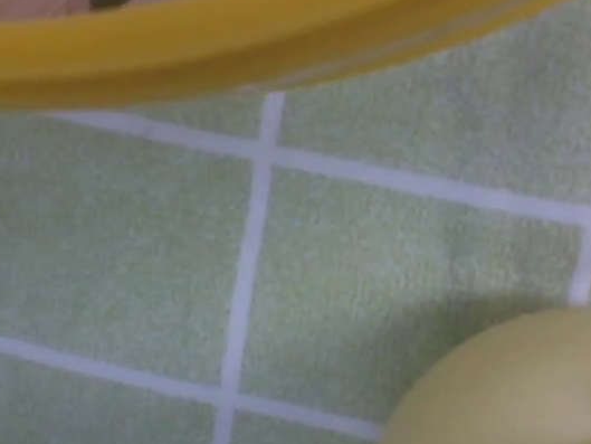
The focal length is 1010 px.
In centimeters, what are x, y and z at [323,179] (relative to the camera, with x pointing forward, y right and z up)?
(14.8, 0.4, 0.6)

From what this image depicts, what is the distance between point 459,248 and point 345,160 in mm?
21

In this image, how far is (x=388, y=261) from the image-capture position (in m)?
0.148

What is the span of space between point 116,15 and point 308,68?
1.6 centimetres

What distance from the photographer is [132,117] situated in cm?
15.4

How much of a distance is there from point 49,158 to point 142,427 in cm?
4.6

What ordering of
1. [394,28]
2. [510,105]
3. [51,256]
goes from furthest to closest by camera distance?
[51,256] > [510,105] > [394,28]

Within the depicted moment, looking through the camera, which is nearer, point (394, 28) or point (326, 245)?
point (394, 28)

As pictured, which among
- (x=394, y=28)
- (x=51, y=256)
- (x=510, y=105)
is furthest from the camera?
(x=51, y=256)

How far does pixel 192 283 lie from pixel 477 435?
0.054 metres

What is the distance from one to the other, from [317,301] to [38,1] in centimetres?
5.8

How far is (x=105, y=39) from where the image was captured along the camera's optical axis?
0.275 ft

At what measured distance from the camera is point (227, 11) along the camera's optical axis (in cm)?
8.1

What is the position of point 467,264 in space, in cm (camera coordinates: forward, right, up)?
(14.5, 2.5, -0.6)

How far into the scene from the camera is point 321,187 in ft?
0.488

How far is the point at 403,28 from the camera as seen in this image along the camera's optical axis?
0.080m

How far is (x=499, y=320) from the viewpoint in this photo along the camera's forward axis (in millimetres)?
146

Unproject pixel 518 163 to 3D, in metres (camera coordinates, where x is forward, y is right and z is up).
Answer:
(0.141, 0.031, 0.008)

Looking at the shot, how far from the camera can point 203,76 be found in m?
0.084

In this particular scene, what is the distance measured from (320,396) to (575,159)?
0.170 ft

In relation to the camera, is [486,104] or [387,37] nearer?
[387,37]

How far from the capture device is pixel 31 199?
16.2 centimetres

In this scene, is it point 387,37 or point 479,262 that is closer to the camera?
point 387,37
